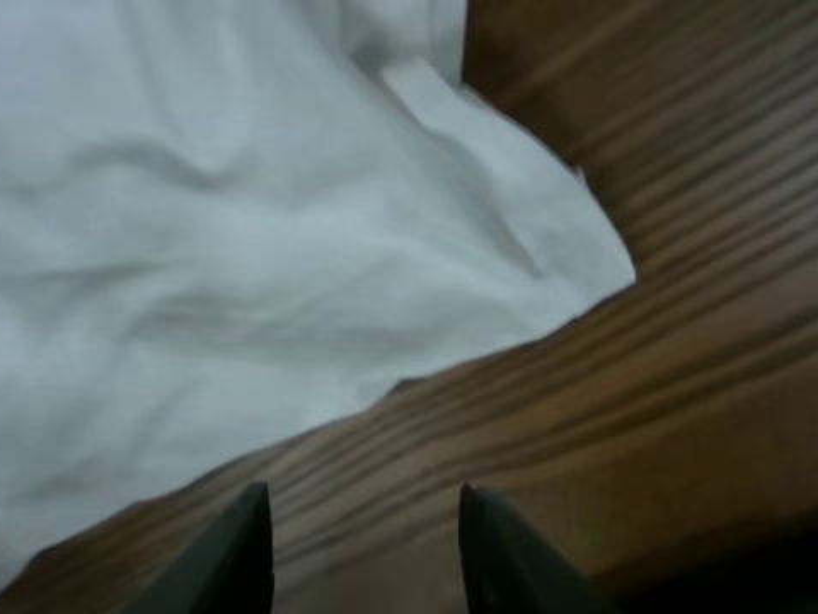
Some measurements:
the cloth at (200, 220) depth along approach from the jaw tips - 11.9 cm
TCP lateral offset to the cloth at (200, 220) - 6.4 cm to the left
